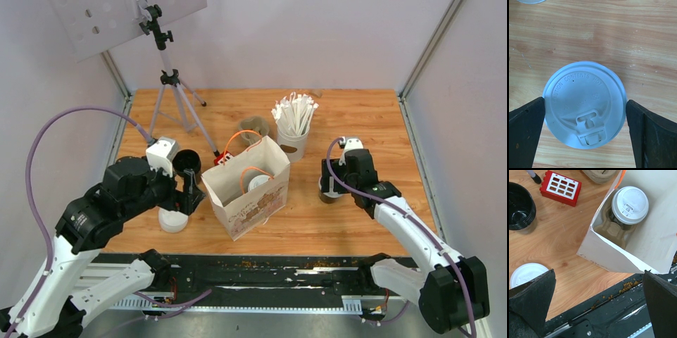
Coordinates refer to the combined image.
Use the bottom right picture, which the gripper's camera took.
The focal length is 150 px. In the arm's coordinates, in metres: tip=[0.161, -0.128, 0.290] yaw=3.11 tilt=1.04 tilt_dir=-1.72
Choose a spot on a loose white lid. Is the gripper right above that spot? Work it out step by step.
Loose white lid: at (528, 274)
Spot straight below the gripper: (578, 274)
Error right in the image ≈ -0.124 m
Error up in the image ≈ -0.001 m
Image right, in the arm's axes = (cos(yaw), sin(yaw)) = (cos(3.11), sin(3.11)) = (-1.000, 0.032)
Image up, in the arm's axes = (-sin(yaw), cos(yaw)) = (-0.032, -1.000)
Move = error right × image right + error up × image up = -0.124 × (-1.000, 0.032) + (-0.001) × (-0.032, -1.000) = (0.124, -0.003) m
Goal = tip + move = (0.161, -0.128) + (0.124, -0.003) = (0.285, -0.131) m
Distance to move = √(0.124² + (-0.003)²) = 0.124 m
Lined up (within 0.02 m)? 0.124 ≥ 0.02, so no
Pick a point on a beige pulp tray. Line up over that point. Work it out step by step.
Beige pulp tray: at (613, 233)
Spot straight below the gripper: (578, 274)
Error right in the image ≈ 0.086 m
Error up in the image ≈ 0.112 m
Image right, in the arm's axes = (cos(yaw), sin(yaw)) = (cos(3.11), sin(3.11)) = (-1.000, 0.032)
Image up, in the arm's axes = (-sin(yaw), cos(yaw)) = (-0.032, -1.000)
Move = error right × image right + error up × image up = 0.086 × (-1.000, 0.032) + 0.112 × (-0.032, -1.000) = (-0.090, -0.109) m
Goal = tip + move = (0.161, -0.128) + (-0.090, -0.109) = (0.071, -0.237) m
Distance to move = √((-0.090)² + (-0.109)²) = 0.141 m
Lined up before moving (within 0.02 m)? 0.141 ≥ 0.02, so no
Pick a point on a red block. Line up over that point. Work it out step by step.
Red block: at (560, 187)
Spot straight below the gripper: (578, 274)
Error right in the image ≈ -0.058 m
Error up in the image ≈ 0.234 m
Image right, in the arm's axes = (cos(yaw), sin(yaw)) = (cos(3.11), sin(3.11)) = (-1.000, 0.032)
Image up, in the arm's axes = (-sin(yaw), cos(yaw)) = (-0.032, -1.000)
Move = error right × image right + error up × image up = -0.058 × (-1.000, 0.032) + 0.234 × (-0.032, -1.000) = (0.051, -0.236) m
Goal = tip + move = (0.161, -0.128) + (0.051, -0.236) = (0.212, -0.364) m
Distance to move = √(0.051² + (-0.236)²) = 0.241 m
Lined up before moving (within 0.02 m)? 0.241 ≥ 0.02, so no
